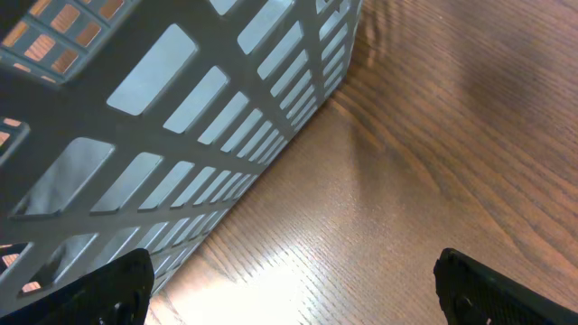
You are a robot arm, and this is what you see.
Question: Check if point x=226, y=264 is closer to camera than point x=229, y=191. Answer yes or no.
Answer: No

Question: If you measured straight from point x=514, y=219 to point x=360, y=144 with a ruler, what would you get, in cm? Round it.
Answer: 14 cm

Question: I'd like the distance from the camera to point x=262, y=106. [cm] Round it.
Answer: 14 cm

Question: What's the distance from my viewpoint to point x=97, y=61, in cm? Round it.
Answer: 6 cm

Question: Estimate the camera's range to point x=160, y=202. [cm] Round it.
Answer: 12 cm

Question: From this vantage point, how far off is point x=514, y=219, in cm? Round it.
Answer: 24 cm

Question: What is the depth value of point x=360, y=144, in cm? Round it.
Answer: 27 cm

Question: How much is the distance from point x=97, y=61 to point x=160, y=202, in cm? Round it.
Answer: 7 cm

